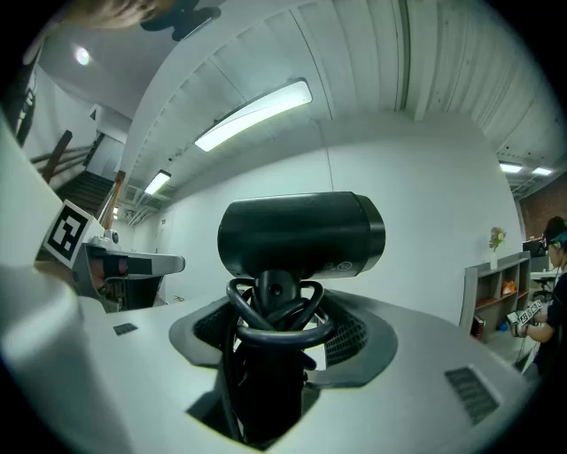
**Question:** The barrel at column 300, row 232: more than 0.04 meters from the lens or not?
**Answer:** yes

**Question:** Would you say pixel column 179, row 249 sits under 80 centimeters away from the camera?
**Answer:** no

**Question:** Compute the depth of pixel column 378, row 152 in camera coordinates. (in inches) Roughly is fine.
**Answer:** The camera is 37 inches from pixel column 378, row 152.

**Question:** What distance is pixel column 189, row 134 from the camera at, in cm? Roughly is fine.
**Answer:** It's roughly 132 centimeters from the lens.

